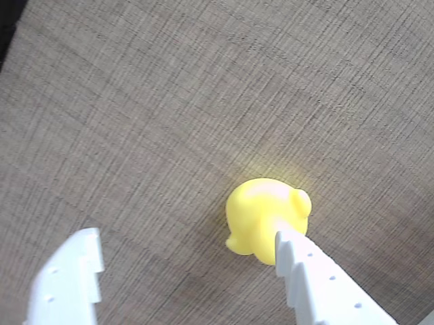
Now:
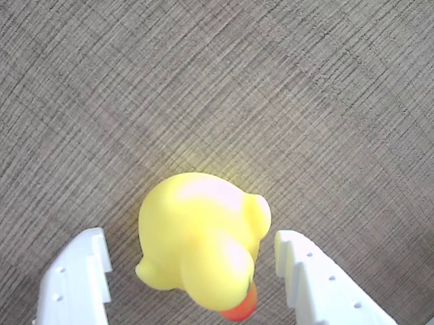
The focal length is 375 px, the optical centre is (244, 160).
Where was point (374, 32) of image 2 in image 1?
[372, 68]
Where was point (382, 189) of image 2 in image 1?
[399, 176]
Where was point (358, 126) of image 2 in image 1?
[371, 135]
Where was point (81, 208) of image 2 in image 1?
[190, 206]
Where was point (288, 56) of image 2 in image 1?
[312, 97]
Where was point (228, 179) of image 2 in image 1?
[284, 179]
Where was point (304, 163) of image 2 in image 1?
[336, 164]
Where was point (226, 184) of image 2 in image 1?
[279, 184]
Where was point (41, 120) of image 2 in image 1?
[158, 155]
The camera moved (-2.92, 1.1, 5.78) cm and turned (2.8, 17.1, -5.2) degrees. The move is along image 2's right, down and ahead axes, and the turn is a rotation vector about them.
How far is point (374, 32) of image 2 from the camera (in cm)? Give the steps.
Match in image 1: (372, 68)
Lens distortion: too large to triangulate
Depth by eye ≈ 10.7 cm
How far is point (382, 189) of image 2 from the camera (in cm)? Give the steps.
Match in image 1: (399, 176)
Lens distortion: too large to triangulate
Depth by eye ≈ 13.3 cm
